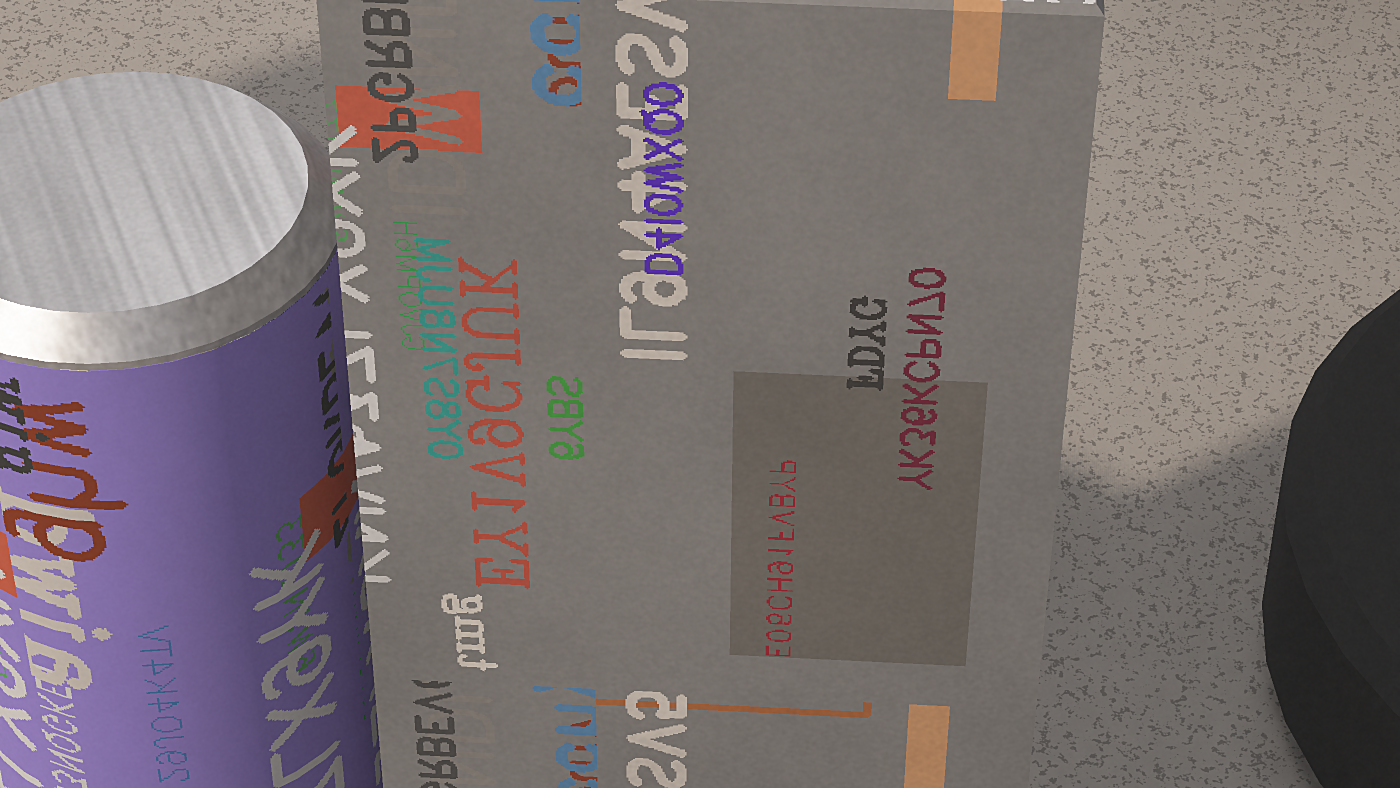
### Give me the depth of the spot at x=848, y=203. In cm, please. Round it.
roughly 33 centimeters

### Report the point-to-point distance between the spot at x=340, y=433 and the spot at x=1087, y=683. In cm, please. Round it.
roughly 16 centimeters

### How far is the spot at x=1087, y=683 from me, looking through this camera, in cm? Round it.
roughly 52 centimeters

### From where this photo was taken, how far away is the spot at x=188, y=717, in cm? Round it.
roughly 42 centimeters

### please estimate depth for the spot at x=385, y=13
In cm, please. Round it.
roughly 32 centimeters

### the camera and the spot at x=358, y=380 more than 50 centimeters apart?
no

